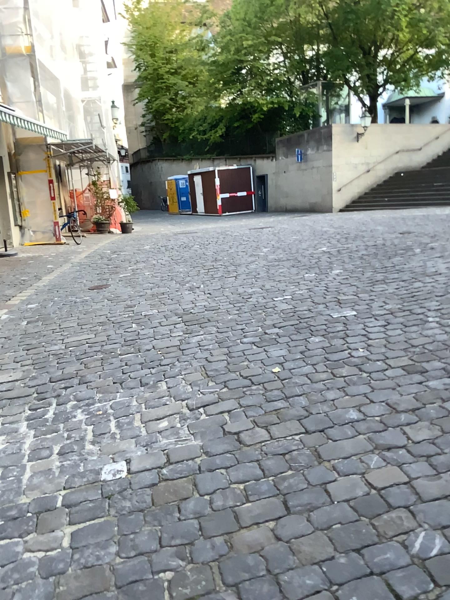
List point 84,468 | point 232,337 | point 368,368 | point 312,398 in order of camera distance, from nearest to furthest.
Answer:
point 84,468
point 312,398
point 368,368
point 232,337

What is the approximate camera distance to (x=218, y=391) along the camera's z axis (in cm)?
307

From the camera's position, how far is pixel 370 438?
2336 mm

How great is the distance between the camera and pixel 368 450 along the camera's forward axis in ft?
7.37

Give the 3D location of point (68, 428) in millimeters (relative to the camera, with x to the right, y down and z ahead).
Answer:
(-896, 778, 2861)

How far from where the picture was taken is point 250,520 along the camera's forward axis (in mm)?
1906

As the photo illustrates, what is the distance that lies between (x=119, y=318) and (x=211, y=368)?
5.89 ft

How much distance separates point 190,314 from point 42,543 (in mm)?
3037

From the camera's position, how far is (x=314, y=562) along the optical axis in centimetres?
167

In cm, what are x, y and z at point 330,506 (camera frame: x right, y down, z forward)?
(41, 82, 192)

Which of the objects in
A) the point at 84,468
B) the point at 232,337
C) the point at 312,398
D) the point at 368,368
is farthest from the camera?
the point at 232,337

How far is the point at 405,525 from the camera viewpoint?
1.77 m

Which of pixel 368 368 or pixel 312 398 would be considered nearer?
pixel 312 398

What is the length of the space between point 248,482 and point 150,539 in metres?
0.47

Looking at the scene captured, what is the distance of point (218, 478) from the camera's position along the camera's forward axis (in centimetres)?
219

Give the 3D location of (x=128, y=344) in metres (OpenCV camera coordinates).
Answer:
(-0.79, 0.43, 4.16)

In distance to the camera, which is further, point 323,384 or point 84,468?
point 323,384

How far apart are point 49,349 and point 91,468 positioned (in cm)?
209

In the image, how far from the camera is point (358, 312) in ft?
14.1

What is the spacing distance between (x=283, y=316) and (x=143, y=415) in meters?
1.91

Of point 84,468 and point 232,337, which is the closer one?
point 84,468

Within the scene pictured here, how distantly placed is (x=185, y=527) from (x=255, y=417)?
2.83ft

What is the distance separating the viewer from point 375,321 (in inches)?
157
